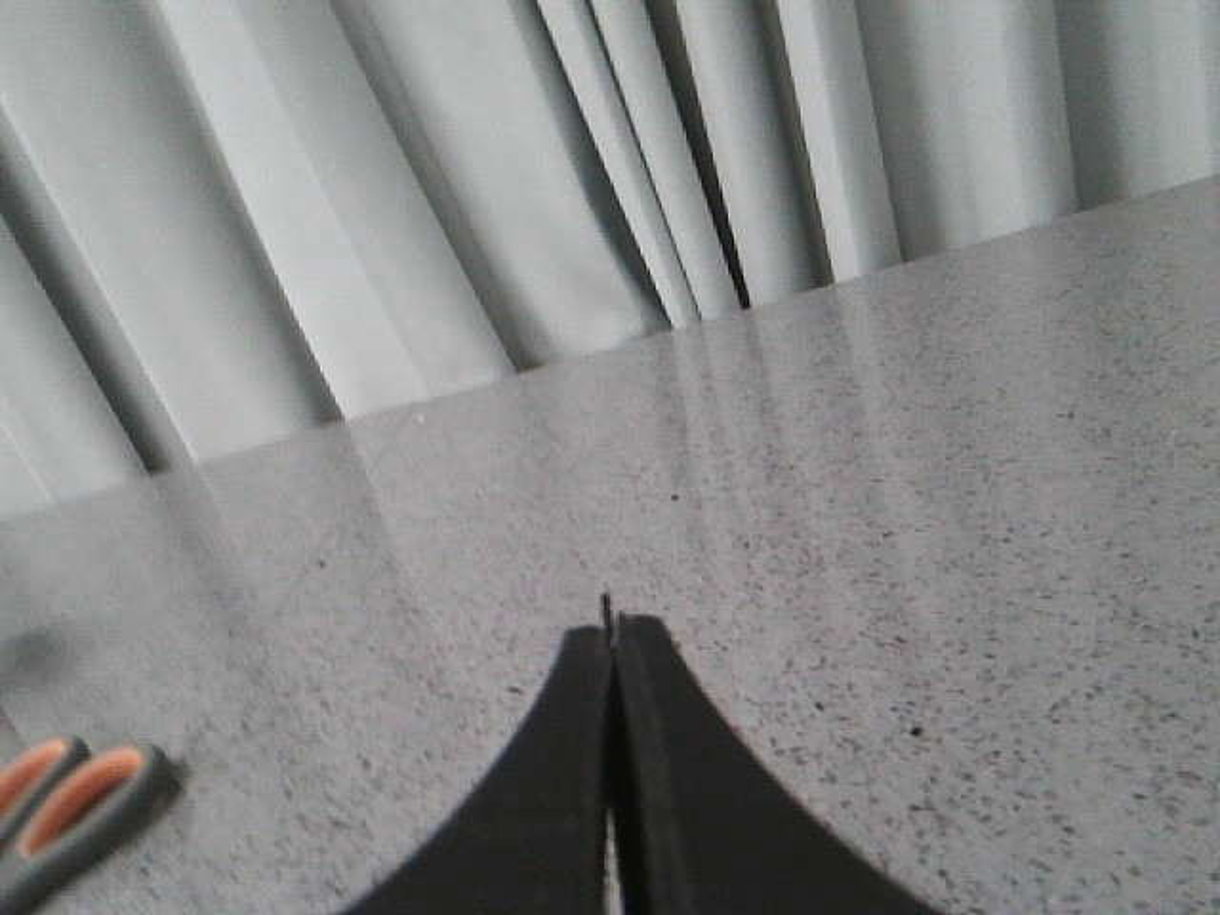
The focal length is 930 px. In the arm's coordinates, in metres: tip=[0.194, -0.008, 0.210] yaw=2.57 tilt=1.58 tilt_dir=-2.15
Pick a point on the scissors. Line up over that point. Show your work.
Scissors: pixel (73, 801)
Where the gripper would land: below the image
Offset right in the image ≈ -0.214 m
Offset up in the image ≈ 0.151 m
Image right, in the arm's axes = (cos(yaw), sin(yaw)) = (cos(2.57), sin(2.57)) = (-0.841, 0.541)
Image up, in the arm's axes = (-sin(yaw), cos(yaw)) = (-0.541, -0.841)
Move = offset right × image right + offset up × image up = -0.214 × (-0.841, 0.541) + 0.151 × (-0.541, -0.841) = (0.098, -0.243) m
New position = tip + move = (0.194, -0.008) + (0.098, -0.243) = (0.292, -0.251) m
Length of the move = √(0.098² + (-0.243)²) = 0.262 m
Lined up to begin with (within 0.02 m)? 0.262 ≥ 0.02, so no
